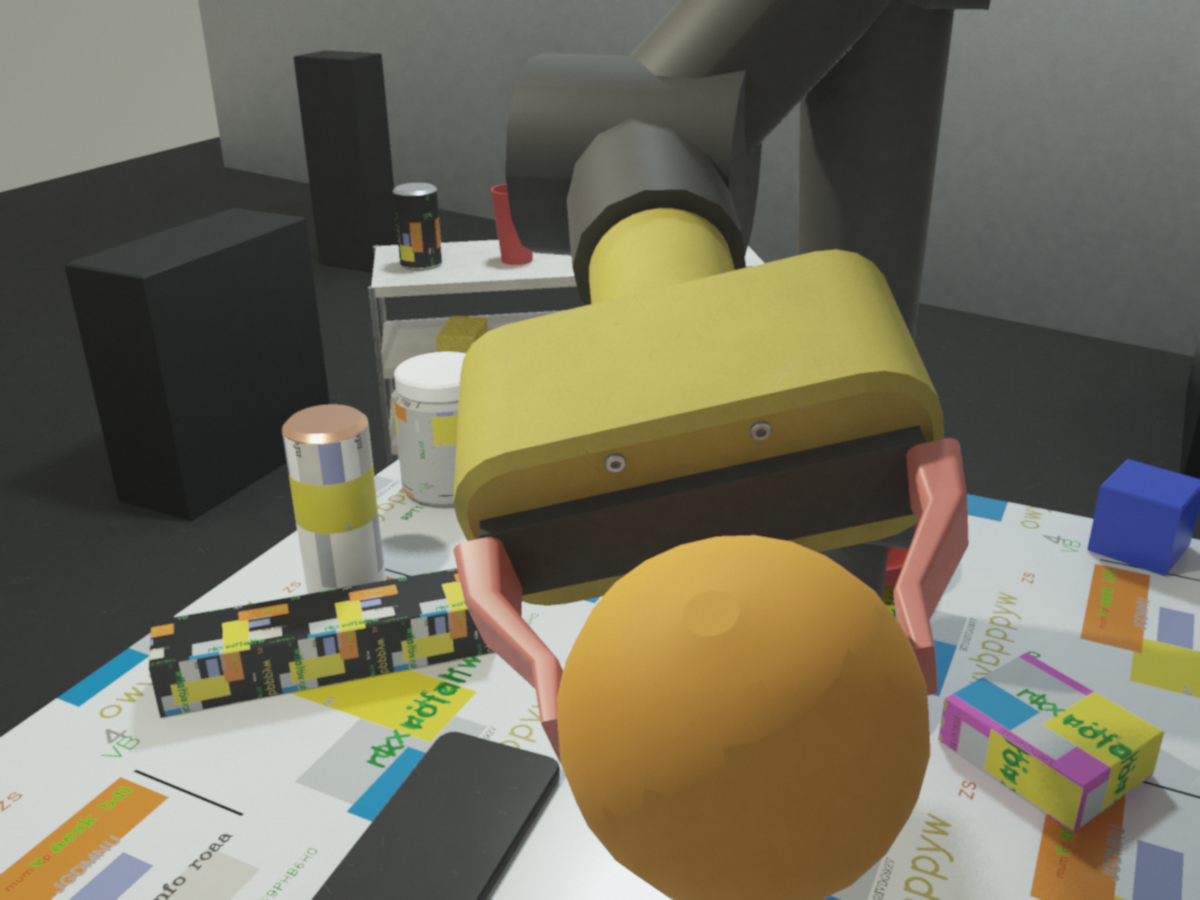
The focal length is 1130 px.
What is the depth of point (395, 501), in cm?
89.6
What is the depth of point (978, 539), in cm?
83.3
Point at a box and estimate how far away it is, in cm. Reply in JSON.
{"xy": [309, 641], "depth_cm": 67.1}
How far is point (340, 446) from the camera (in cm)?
69.9
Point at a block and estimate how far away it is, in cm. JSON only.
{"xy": [1145, 516], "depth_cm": 77.8}
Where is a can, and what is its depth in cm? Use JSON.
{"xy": [334, 497], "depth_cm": 71.1}
